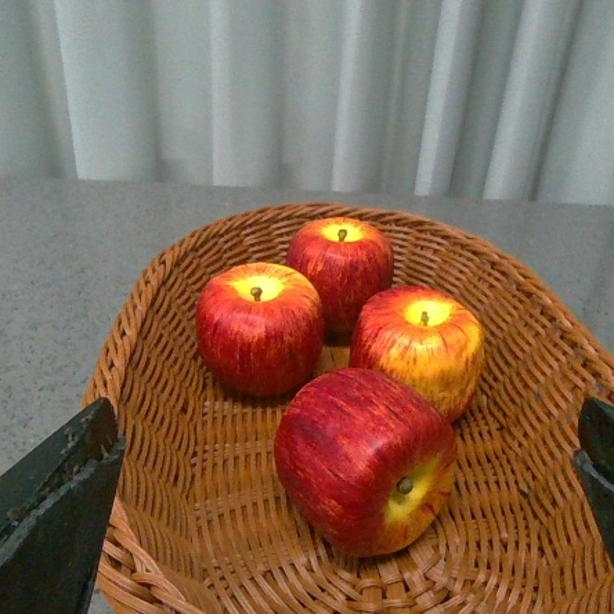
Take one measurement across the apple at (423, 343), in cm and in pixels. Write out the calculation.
True size ≈ 6.5 cm
Opposite edges: (362, 309), (479, 374)
Size in pixels = √((479 - 362)² + (374 - 309)²) = 134 px
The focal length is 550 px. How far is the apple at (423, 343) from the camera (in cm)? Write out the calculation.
Depth = focal length × true size / size in pixels = 550 × 6.5 / 134 = 26.7 cm
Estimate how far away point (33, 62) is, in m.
0.637
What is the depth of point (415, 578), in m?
0.222
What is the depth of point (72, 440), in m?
0.082
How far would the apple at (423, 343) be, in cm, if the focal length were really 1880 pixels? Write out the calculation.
Depth = focal length × true size / size in pixels = 1880 × 6.5 / 134 = 91.2 cm
